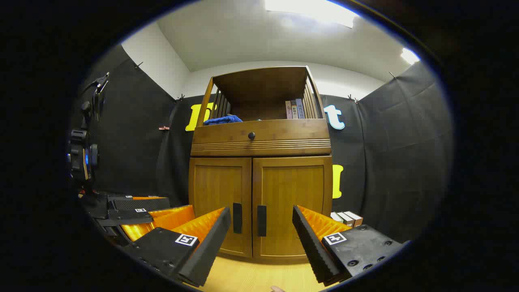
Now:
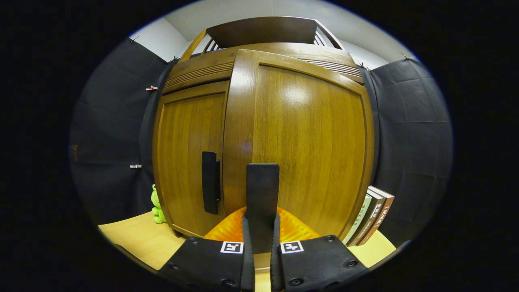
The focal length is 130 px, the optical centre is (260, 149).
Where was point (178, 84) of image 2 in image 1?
[205, 152]
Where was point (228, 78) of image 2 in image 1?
[242, 157]
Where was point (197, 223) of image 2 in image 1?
[223, 242]
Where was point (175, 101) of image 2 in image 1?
[205, 165]
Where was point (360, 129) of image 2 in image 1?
[322, 187]
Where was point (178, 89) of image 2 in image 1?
[205, 156]
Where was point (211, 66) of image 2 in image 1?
[228, 141]
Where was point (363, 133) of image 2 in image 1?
[325, 188]
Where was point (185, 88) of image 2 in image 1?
[211, 156]
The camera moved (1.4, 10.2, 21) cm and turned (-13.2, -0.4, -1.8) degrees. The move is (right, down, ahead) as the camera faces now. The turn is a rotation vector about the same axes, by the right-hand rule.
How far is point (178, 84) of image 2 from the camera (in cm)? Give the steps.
Match in image 1: (205, 152)
Lens distortion: too large to triangulate
Estimated depth ≈ 27.5 cm
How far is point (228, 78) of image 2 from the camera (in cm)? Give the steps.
Match in image 1: (242, 157)
Lens distortion: too large to triangulate
Estimated depth ≈ 25.2 cm
